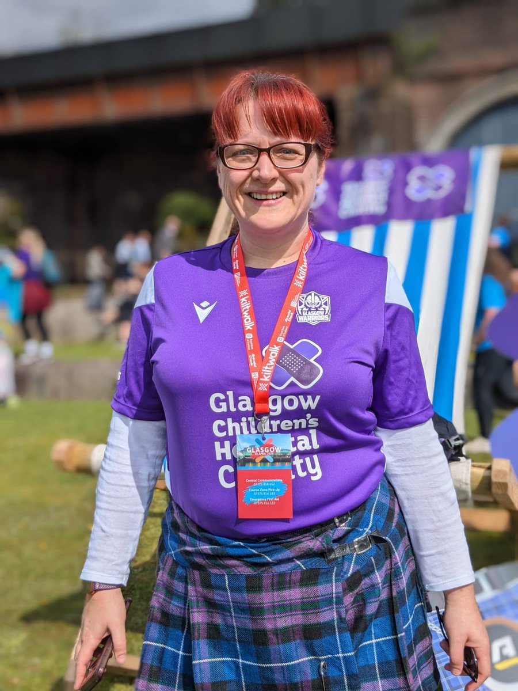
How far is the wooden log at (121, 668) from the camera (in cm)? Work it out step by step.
Edges: (107, 665), (139, 665)
Real size ≈ 8.6 cm
Size in pixels = 139 - 107 = 32 px
Focal length ≈ 750 px
Distance = focal length × real size / size in pixels = 750 × 8.6 / 32 = 201.6 cm
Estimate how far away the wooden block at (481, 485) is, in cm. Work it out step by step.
Edges: (479, 462), (483, 502)
Real size ≈ 9.9 cm
Size in pixels = √((483 - 479)² + (502 - 462)²) = 40 px
Distance = focal length × real size / size in pixels = 750 × 9.9 / 40 = 185.6 cm
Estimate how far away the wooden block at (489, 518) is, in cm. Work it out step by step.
Edges: (461, 519), (511, 521)
Real size ≈ 19.0 cm
Size in pixels = √((511 - 461)² + (521 - 519)²) = 50 px
Distance = focal length × real size / size in pixels = 750 × 19.0 / 50 = 285.0 cm
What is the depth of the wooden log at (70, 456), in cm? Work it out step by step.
Edges: (50, 455), (91, 455)
Real size ≈ 12.7 cm
Size in pixels = 91 - 50 = 41 px
Distance = focal length × real size / size in pixels = 750 × 12.7 / 41 = 232.3 cm
